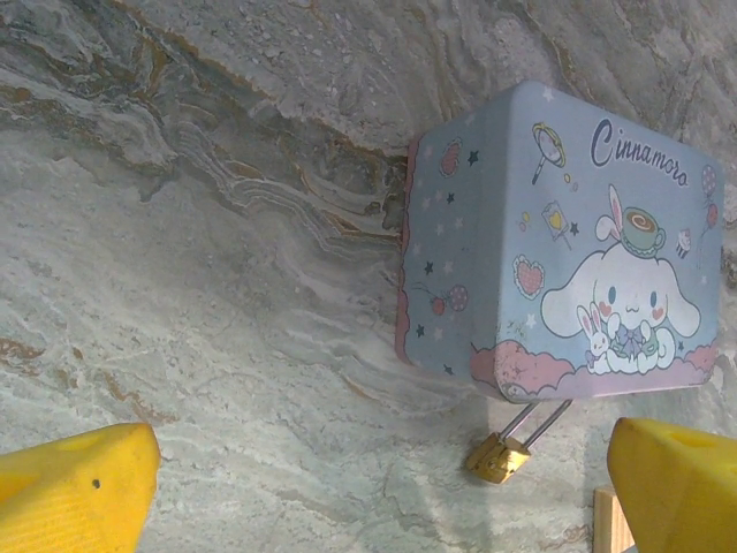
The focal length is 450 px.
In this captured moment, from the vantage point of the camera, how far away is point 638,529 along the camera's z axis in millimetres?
84

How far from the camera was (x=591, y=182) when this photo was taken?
19.7 cm

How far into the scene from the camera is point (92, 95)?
0.550ft

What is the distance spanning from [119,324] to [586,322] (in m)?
0.193

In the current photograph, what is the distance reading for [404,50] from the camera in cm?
23.8

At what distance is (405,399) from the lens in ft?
0.785

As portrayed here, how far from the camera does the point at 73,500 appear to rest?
0.228 feet

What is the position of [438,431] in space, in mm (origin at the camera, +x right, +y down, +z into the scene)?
(35, 85, 250)

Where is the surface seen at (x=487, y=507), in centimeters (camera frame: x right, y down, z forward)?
(6.8, 13.8, 26.9)

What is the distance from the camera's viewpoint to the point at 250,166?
19.7 centimetres

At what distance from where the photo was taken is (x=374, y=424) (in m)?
0.230

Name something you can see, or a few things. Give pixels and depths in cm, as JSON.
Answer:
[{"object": "brass padlock", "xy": [498, 459], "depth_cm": 24.8}, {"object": "pastel tin box", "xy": [564, 242], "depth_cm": 18.9}]

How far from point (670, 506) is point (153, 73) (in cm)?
20.9

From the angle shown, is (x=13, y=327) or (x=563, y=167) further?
(x=563, y=167)

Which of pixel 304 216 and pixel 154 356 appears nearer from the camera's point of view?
pixel 154 356

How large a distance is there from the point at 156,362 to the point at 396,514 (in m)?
0.146

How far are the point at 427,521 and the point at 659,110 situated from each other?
355 millimetres

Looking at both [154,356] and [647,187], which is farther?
[647,187]
